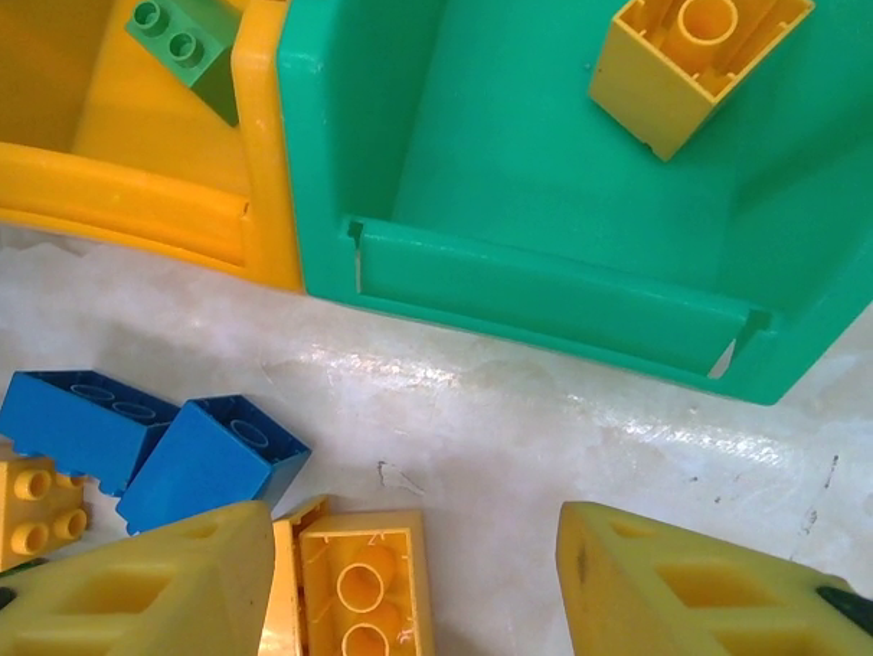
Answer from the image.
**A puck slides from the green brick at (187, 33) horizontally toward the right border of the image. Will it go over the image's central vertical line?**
yes

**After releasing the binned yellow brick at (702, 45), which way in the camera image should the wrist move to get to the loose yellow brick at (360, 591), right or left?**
left

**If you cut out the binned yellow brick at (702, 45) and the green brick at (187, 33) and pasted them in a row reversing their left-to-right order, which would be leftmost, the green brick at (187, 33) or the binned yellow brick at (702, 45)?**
the binned yellow brick

